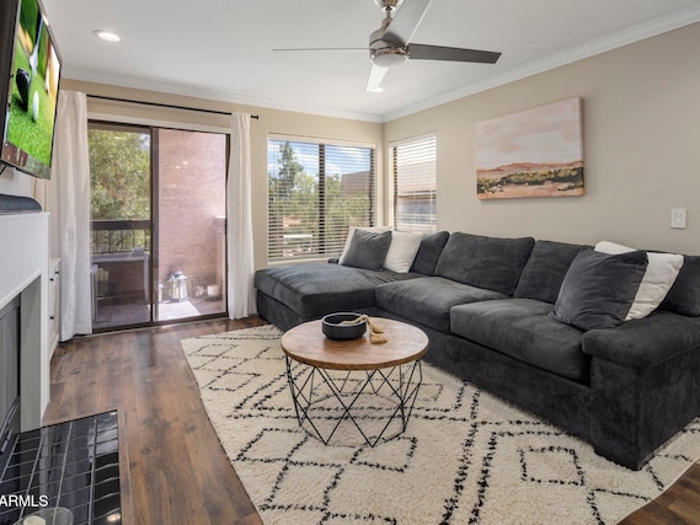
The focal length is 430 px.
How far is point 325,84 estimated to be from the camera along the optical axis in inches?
163

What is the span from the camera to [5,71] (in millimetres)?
1440

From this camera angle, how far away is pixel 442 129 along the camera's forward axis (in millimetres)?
4610

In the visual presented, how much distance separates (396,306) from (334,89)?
7.66 feet

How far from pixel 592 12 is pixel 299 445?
3090mm

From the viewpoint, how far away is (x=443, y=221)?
470 cm

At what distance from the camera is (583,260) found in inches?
97.8

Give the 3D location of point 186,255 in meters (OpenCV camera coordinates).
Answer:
(-1.75, -0.08, 4.56)

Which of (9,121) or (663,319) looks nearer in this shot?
(9,121)

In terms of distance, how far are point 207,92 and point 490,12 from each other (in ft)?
9.54

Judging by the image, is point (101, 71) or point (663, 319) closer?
point (663, 319)

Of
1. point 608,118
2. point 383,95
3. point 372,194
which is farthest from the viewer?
point 372,194

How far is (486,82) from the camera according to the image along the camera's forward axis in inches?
158

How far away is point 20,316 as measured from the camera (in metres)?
2.31

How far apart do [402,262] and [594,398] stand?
2547 millimetres

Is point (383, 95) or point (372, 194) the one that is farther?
point (372, 194)

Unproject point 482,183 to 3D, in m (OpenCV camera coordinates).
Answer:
(1.28, -0.76, 4.10)

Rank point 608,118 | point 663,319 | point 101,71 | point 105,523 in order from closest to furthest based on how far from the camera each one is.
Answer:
point 105,523 → point 663,319 → point 608,118 → point 101,71

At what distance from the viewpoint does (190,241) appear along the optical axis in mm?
4563

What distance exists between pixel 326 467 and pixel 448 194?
3.36 metres

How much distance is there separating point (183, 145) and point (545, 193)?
139 inches

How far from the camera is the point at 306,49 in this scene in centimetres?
306

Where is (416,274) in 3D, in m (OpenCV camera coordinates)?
(0.67, 0.12, 4.26)
